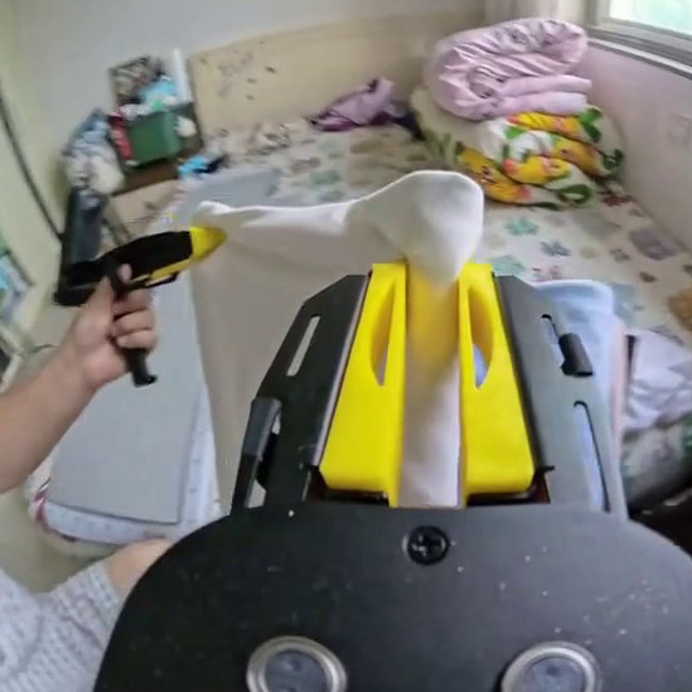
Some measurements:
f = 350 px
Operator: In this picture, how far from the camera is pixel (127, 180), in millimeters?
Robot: The depth is 1943 mm.
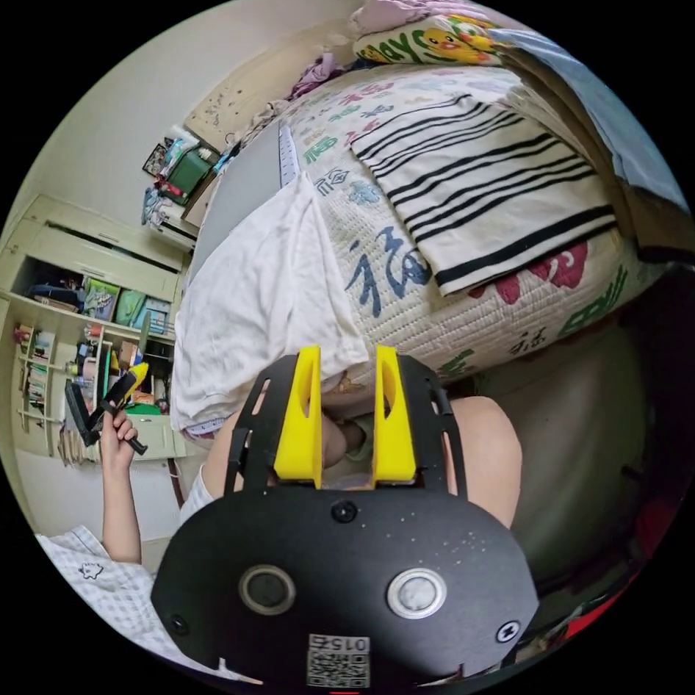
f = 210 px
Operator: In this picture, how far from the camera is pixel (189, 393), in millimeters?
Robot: The depth is 349 mm.
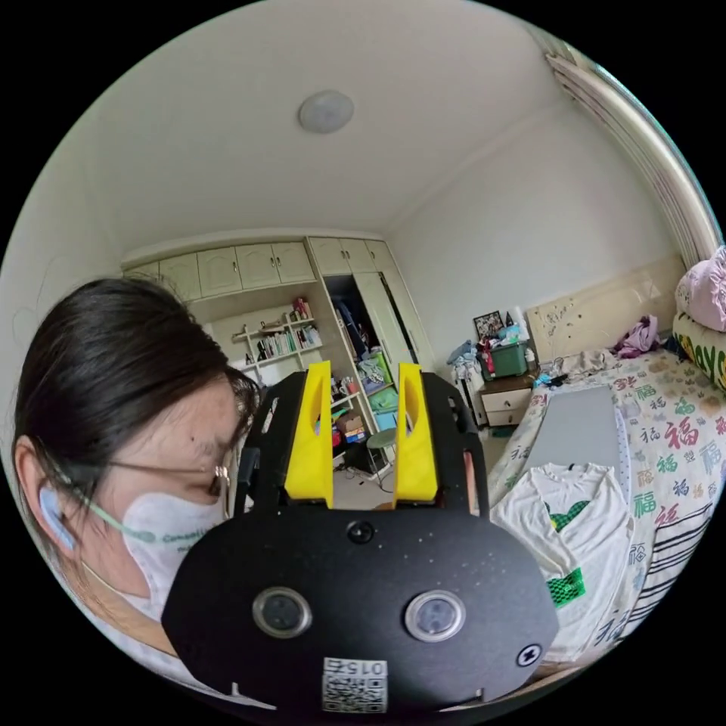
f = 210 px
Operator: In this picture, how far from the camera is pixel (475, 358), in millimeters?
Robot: The depth is 2045 mm.
